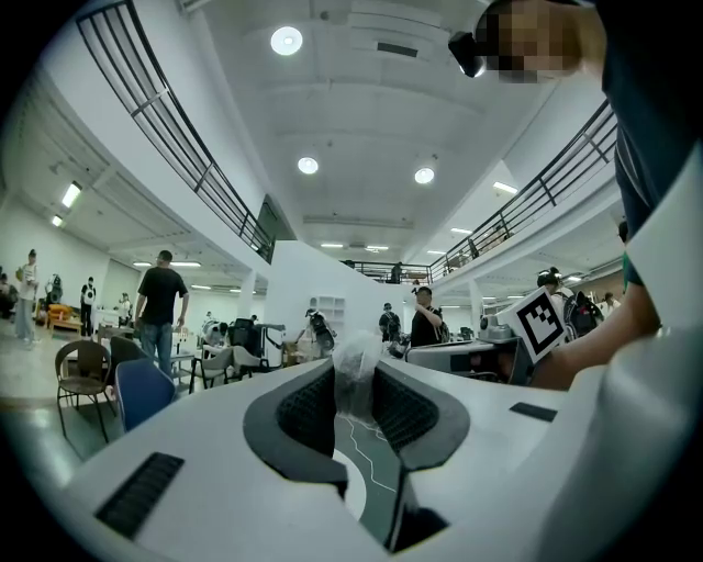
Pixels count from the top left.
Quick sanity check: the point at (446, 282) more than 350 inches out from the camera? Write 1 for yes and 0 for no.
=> 0
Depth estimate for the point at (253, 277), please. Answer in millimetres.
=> 4598 millimetres from the camera.
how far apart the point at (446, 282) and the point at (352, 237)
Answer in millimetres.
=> Best guess: 6846 millimetres.
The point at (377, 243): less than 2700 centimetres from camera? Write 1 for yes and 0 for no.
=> 1
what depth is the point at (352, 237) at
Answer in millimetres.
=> The point at (352, 237) sits about 11148 millimetres away.
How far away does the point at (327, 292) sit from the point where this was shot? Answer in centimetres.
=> 556.4 centimetres or so.
